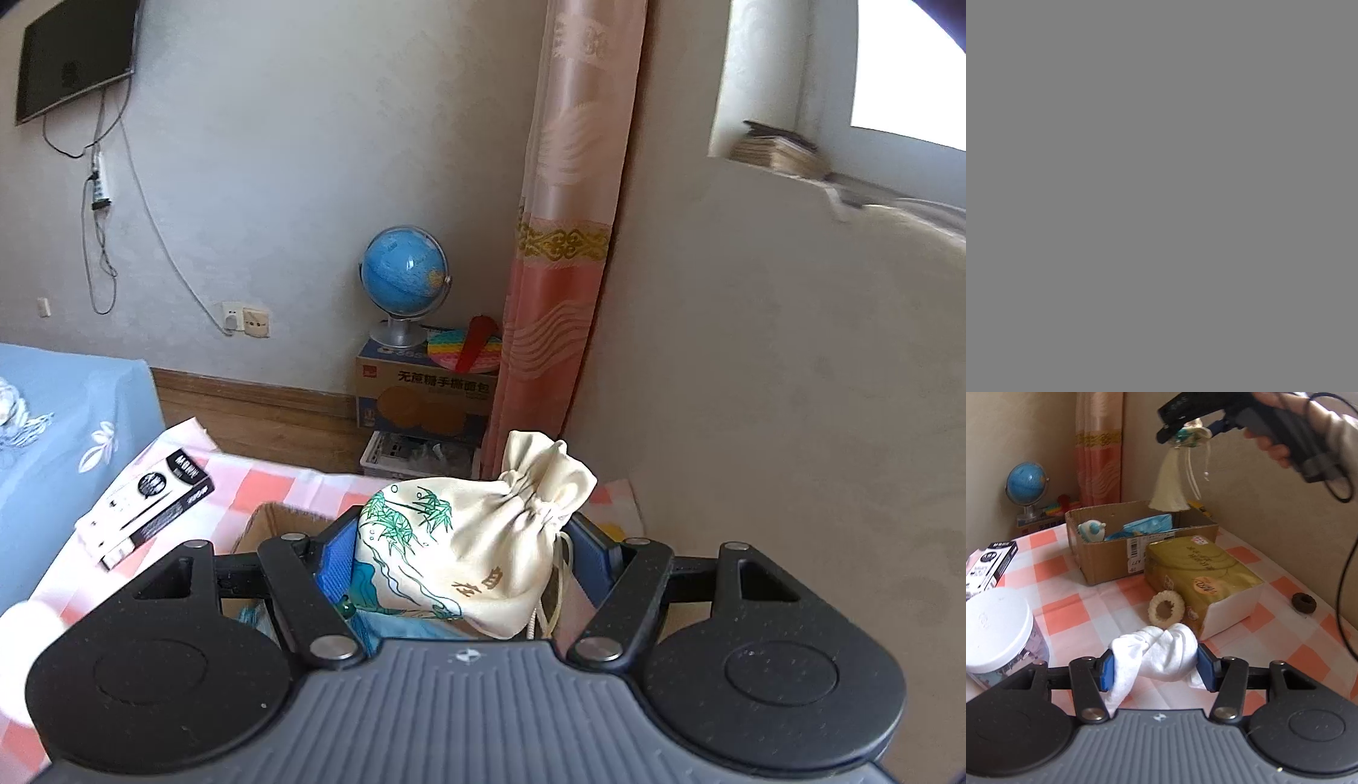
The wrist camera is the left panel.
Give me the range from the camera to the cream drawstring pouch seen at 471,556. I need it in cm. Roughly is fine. 12 cm
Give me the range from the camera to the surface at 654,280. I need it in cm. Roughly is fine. 50 cm
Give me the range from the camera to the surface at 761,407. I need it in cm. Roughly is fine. 27 cm
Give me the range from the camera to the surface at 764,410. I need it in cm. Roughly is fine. 26 cm
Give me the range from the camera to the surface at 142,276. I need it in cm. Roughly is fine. 116 cm
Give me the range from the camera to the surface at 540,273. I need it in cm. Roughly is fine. 69 cm
